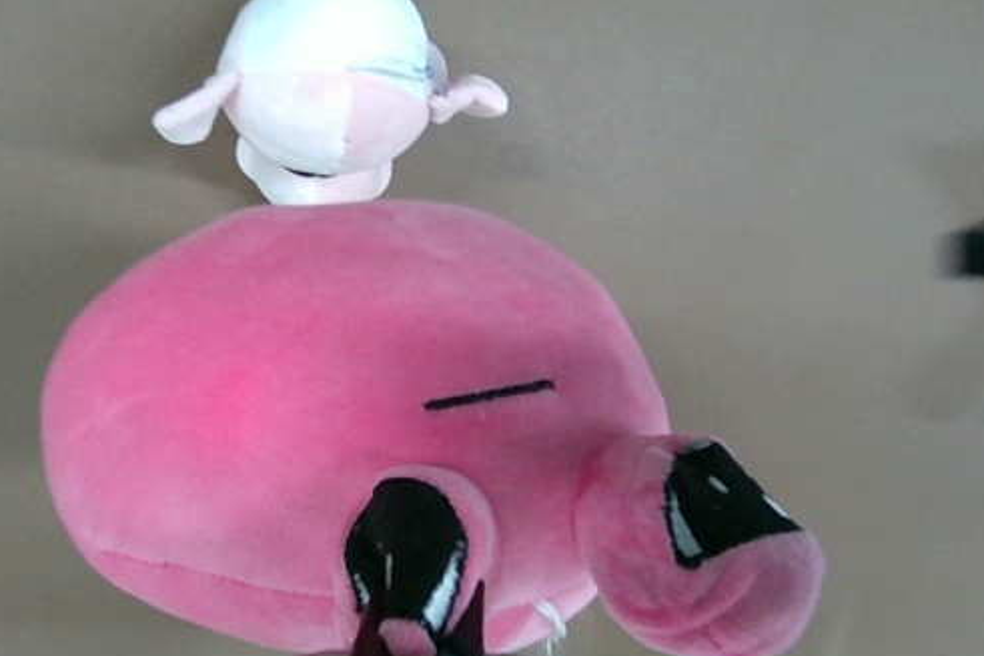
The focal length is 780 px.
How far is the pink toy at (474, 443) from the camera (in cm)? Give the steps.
Physical span ≈ 11.5 cm
Opposite edges: (247, 636), (622, 319)
Apparent span = √((622 - 247)² + (636 - 319)²) = 491 px
Depth = focal length · physical span / apparent span = 780 · 11.5 / 491 = 18.3 cm
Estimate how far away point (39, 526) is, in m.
0.517
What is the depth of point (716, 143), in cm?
59.2
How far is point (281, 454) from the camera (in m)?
0.177
